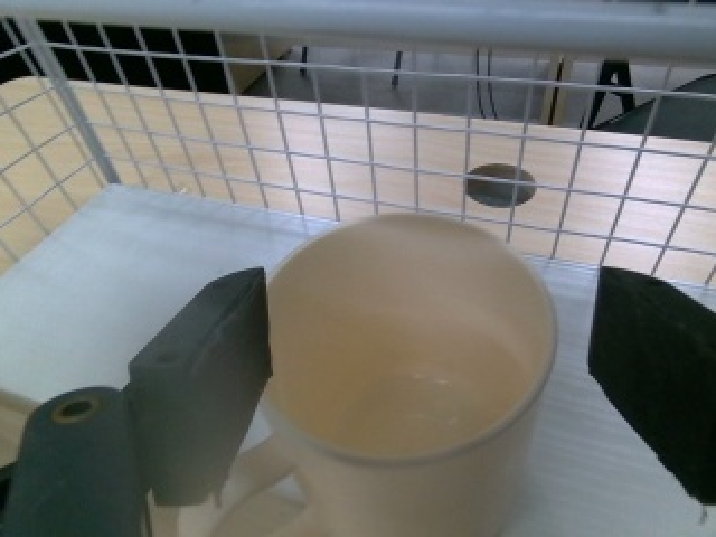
The surface at (166, 419) sits 6.8 cm from the camera.
The estimated depth of the cream mug located at (408, 370) from the camera is 20.4 cm.
The picture puts the surface at (368, 191) at a depth of 33.4 cm.
